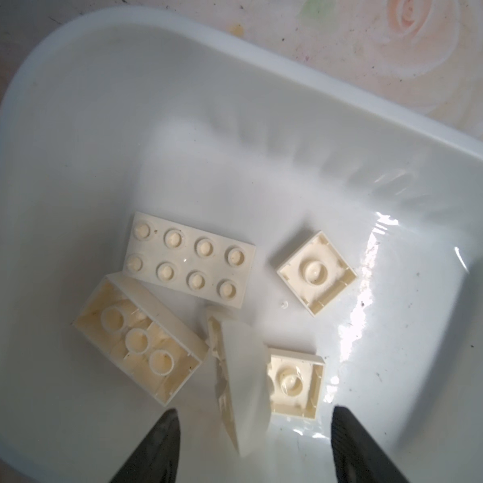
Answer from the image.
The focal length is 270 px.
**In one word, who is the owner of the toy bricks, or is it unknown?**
Unknown

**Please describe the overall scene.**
Several cream-coloured toy building bricks lie inside a white plastic tub, some with studs facing up and others showing their hollow undersides. Two dark gripper fingers reach in from the bottom edge of the view. A patterned surface is visible outside the tub.

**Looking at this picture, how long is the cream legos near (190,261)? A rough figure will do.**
6 centimeters

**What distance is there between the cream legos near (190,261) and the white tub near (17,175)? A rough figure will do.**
7 centimeters

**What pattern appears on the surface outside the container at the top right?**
A pale pink rose pattern

